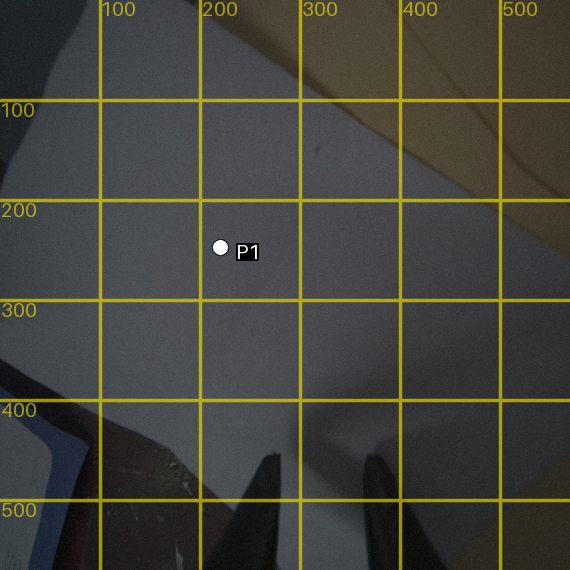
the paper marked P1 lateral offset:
Left 3.4 cm.
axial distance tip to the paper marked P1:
3.6 cm.
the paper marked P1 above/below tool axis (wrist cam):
Up 5.2 cm.
